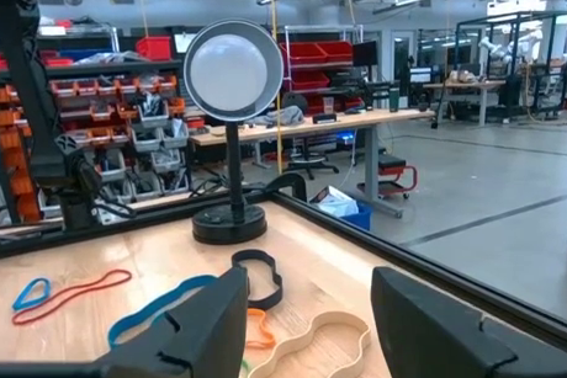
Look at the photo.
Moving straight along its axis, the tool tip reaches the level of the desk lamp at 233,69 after 42 cm.
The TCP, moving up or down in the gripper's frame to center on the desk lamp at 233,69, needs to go 5 cm up.
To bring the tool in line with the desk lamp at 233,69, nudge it left.
